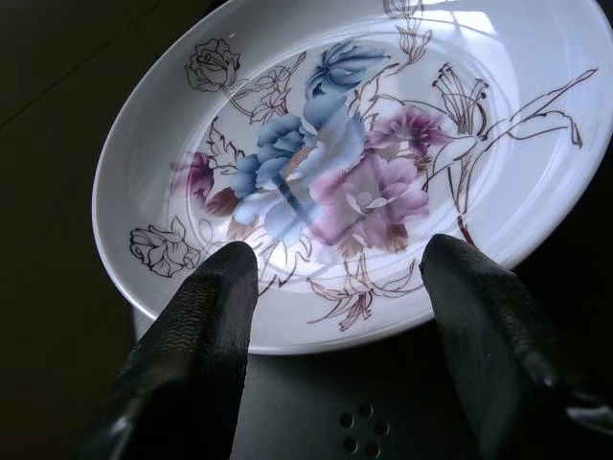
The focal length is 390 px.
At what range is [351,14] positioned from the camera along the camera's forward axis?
197 mm

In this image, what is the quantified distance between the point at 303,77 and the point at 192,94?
62 millimetres

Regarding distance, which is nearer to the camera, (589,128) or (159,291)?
(589,128)

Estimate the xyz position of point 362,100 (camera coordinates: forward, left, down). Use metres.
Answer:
(0.176, -0.026, -0.057)

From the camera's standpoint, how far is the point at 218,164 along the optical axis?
194 mm

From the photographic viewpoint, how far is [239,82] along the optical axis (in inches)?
8.55

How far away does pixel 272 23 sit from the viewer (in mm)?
214

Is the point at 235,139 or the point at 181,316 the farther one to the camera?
the point at 235,139

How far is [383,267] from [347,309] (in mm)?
20

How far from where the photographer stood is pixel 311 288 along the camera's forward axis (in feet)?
0.453

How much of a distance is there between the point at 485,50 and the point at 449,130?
0.036 m

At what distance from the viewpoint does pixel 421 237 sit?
132 mm

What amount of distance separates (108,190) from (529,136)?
17.2 cm

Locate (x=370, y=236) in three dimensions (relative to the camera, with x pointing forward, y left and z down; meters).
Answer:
(0.141, -0.023, 0.004)

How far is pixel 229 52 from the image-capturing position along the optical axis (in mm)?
216

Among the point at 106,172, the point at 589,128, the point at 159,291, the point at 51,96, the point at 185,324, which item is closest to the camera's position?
the point at 185,324

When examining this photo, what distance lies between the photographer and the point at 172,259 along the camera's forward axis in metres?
0.164

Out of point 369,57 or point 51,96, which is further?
point 51,96

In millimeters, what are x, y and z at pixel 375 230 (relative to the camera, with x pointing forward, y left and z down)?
(141, -25, 2)

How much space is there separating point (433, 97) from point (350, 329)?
4.06 inches

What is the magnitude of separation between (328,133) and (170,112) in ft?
0.296

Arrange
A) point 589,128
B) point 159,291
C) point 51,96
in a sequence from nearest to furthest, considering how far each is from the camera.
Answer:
point 589,128 < point 159,291 < point 51,96

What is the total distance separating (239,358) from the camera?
0.083 m
